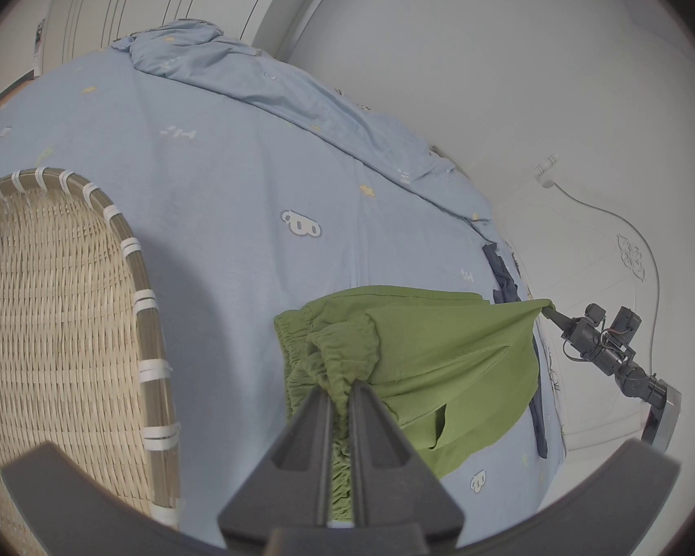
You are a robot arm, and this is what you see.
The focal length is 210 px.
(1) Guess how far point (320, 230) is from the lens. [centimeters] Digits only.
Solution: 26.0
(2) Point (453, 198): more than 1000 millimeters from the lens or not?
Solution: no
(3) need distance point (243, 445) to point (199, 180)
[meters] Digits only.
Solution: 0.261
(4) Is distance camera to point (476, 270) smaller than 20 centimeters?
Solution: no
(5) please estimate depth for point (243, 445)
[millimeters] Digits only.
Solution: 115
